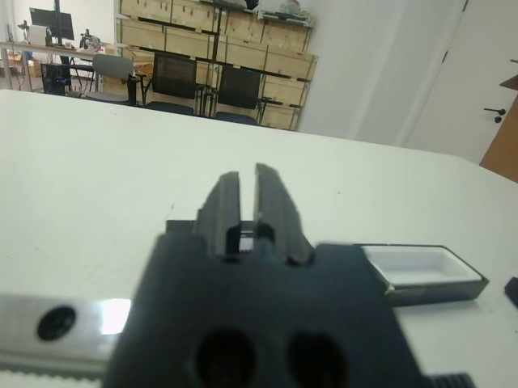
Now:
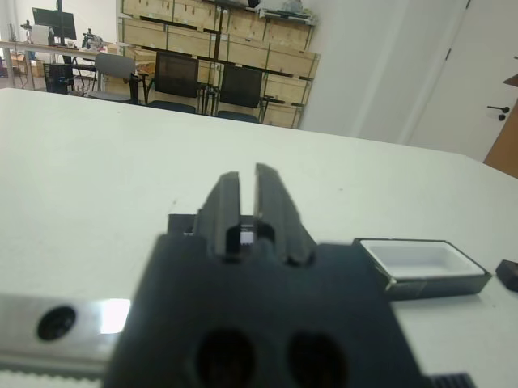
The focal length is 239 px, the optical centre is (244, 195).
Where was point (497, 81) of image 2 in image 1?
[493, 83]
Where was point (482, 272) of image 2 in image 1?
[479, 277]
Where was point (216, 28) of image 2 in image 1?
[214, 30]
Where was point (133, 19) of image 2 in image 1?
[131, 20]
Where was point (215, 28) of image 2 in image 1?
[213, 30]
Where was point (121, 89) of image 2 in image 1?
[118, 90]
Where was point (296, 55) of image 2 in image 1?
[294, 57]
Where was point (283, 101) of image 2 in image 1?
[281, 102]
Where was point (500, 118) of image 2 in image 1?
[496, 120]
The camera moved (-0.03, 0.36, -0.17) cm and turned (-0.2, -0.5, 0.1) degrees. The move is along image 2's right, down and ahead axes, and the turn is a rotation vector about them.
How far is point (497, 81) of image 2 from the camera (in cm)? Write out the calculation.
Match in image 1: (493, 83)
Lens distortion: too large to triangulate
Depth ~ 171.9 cm
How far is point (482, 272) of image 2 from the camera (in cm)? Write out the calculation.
Match in image 1: (479, 277)
Lens distortion: too large to triangulate
Depth ~ 19.3 cm
